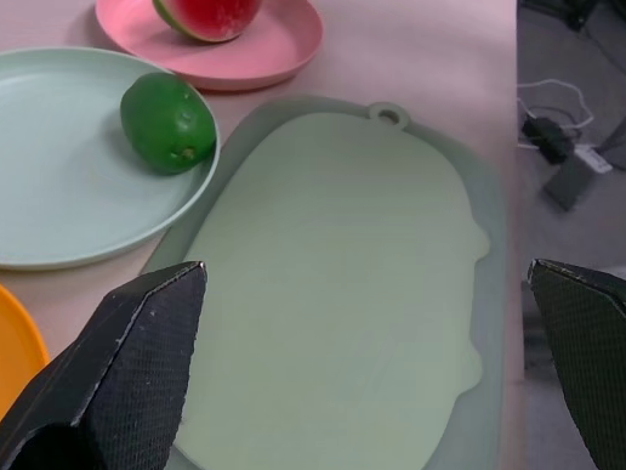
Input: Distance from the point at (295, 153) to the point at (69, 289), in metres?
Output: roughly 0.15 metres
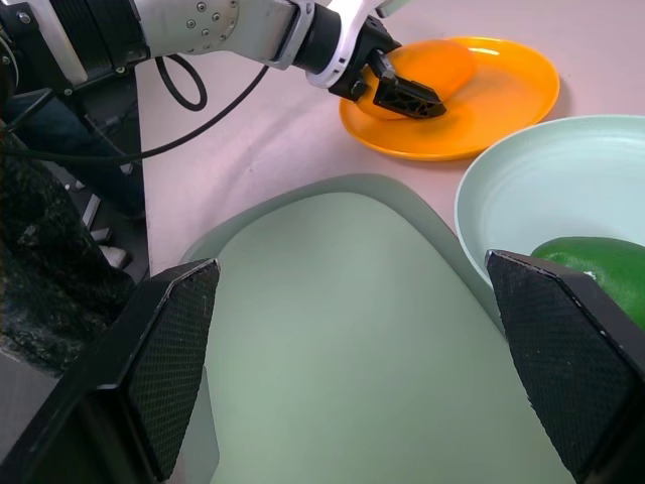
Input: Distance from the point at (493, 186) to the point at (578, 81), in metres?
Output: roughly 0.16 metres
